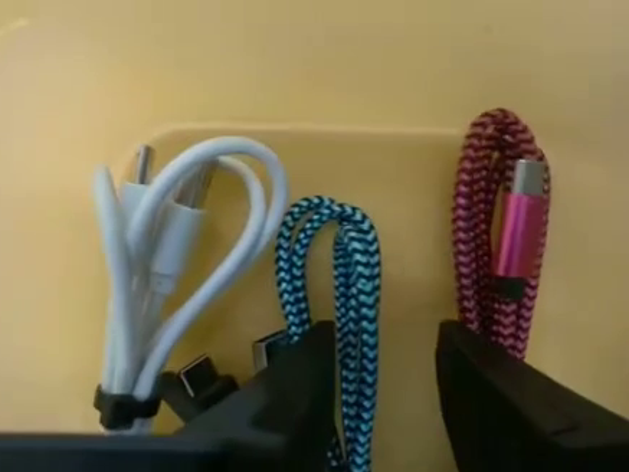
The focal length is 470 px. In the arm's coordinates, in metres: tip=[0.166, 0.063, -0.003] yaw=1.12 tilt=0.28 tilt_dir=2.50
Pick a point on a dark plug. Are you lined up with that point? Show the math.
Dark plug: at (199, 382)
Spot straight below the gripper: (380, 339)
Error right in the image ≈ -0.040 m
Error up in the image ≈ -0.007 m
Image right, in the arm's axes = (cos(yaw), sin(yaw)) = (cos(1.12), sin(1.12)) = (0.436, 0.900)
Image up, in the arm's axes = (-sin(yaw), cos(yaw)) = (-0.900, 0.436)
Move = error right · image right + error up · image up = -0.040 · (0.436, 0.900) + (-0.007) · (-0.900, 0.436) = (-0.011, -0.039) m
Target = tip + move = (0.166, 0.063) + (-0.011, -0.039) = (0.155, 0.024) m
Length of the move = √((-0.011)² + (-0.039)²) = 0.041 m
Lined up (within 0.02 m)? 0.041 ≥ 0.02, so no
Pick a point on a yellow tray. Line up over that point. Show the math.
Yellow tray: at (5, 171)
Spot straight below the gripper: (380, 339)
Error right in the image ≈ -0.089 m
Error up in the image ≈ 0.039 m
Image right, in the arm's axes = (cos(yaw), sin(yaw)) = (cos(1.12), sin(1.12)) = (0.436, 0.900)
Image up, in the arm's axes = (-sin(yaw), cos(yaw)) = (-0.900, 0.436)
Move = error right · image right + error up · image up = -0.089 · (0.436, 0.900) + 0.039 · (-0.900, 0.436) = (-0.074, -0.063) m
Target = tip + move = (0.166, 0.063) + (-0.074, -0.063) = (0.092, 0.000) m
Length of the move = √((-0.074)² + (-0.063)²) = 0.097 m
Lined up before moving (within 0.02 m)? 0.097 ≥ 0.02, so no
